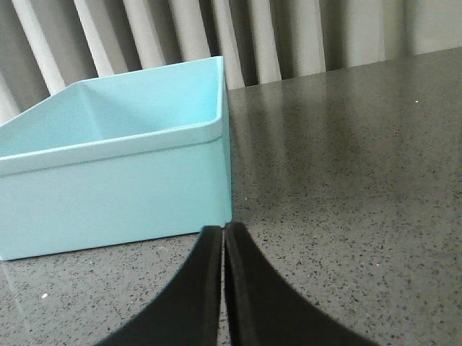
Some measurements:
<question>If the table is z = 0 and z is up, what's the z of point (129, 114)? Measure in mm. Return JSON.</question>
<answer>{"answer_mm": 36}</answer>
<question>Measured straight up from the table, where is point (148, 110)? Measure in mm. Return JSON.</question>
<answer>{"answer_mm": 37}</answer>
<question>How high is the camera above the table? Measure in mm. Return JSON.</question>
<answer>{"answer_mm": 186}</answer>
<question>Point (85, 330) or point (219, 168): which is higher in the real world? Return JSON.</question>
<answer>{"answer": "point (219, 168)"}</answer>
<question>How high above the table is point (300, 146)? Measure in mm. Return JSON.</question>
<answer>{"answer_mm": 0}</answer>
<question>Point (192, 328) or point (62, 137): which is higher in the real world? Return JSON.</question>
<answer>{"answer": "point (192, 328)"}</answer>
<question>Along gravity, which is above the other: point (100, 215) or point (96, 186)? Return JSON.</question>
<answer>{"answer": "point (96, 186)"}</answer>
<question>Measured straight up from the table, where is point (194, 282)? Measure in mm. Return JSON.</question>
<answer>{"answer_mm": 130}</answer>
